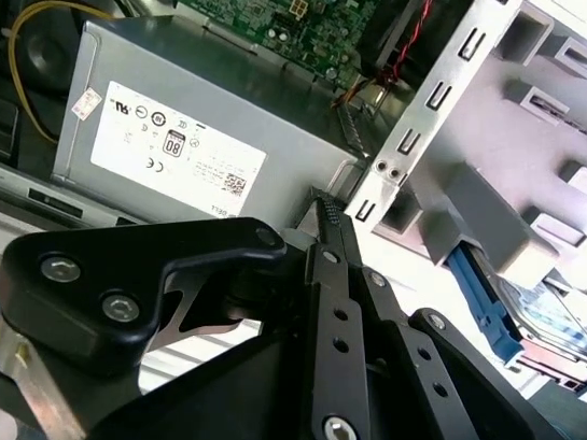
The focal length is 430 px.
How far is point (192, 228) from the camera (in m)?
0.103
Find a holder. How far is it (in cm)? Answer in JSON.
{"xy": [499, 231], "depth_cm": 26.9}
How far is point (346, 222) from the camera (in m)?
0.156
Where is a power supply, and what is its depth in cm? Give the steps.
Location: (200, 141)
Edge pixels: (70, 98), (358, 161)
Size in the image = sqrt((358 - 70)**2 + (161 - 98)**2) = 295 px
Actual size ~ 13.7 cm
Distance = focal length * actual size / size in the image = 430 * 13.7 / 295 = 20.0 cm
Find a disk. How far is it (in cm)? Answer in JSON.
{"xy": [555, 328], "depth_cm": 29.2}
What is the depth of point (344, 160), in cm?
20.5
